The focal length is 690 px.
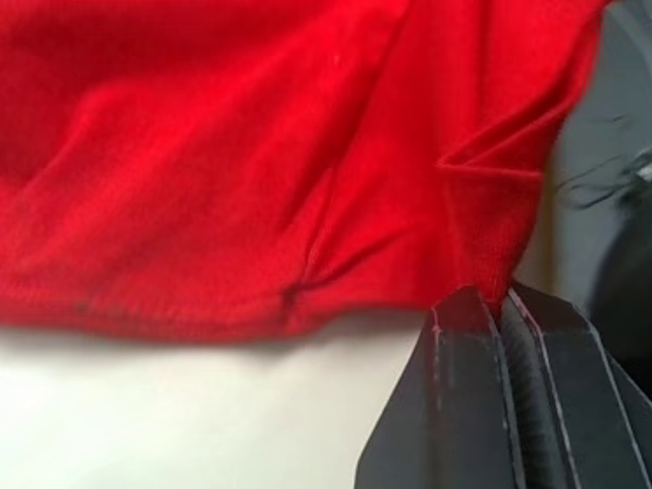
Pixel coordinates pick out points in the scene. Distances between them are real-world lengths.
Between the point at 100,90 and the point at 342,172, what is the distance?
0.065 meters

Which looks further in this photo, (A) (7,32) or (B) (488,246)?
(A) (7,32)

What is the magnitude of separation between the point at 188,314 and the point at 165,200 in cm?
2.5

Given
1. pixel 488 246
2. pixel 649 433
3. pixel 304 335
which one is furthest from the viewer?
pixel 304 335

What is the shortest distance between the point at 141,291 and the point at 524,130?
0.086 meters

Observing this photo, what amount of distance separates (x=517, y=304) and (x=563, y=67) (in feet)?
0.118

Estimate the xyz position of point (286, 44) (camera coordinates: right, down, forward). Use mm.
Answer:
(-9, -47, 164)

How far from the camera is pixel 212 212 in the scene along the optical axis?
0.144 metres

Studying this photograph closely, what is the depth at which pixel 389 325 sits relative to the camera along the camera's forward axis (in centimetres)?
13.2

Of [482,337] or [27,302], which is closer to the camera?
[482,337]

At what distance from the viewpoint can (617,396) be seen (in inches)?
2.61

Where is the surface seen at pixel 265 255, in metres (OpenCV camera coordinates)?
(-0.011, 0.002, 0.136)

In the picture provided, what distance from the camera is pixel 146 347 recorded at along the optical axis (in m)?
0.147

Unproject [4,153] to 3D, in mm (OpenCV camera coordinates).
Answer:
(-74, -21, 169)

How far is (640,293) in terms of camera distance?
0.404 metres

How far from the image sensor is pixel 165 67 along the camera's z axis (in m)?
0.169

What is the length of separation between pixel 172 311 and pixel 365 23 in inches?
2.96

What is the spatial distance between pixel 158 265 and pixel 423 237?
0.176 ft

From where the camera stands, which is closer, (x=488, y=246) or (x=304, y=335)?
(x=488, y=246)

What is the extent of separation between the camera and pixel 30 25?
0.565 feet

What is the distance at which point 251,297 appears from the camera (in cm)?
13.4

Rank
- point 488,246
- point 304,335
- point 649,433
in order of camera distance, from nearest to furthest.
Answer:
point 649,433 → point 488,246 → point 304,335

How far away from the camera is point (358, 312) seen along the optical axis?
0.135 m
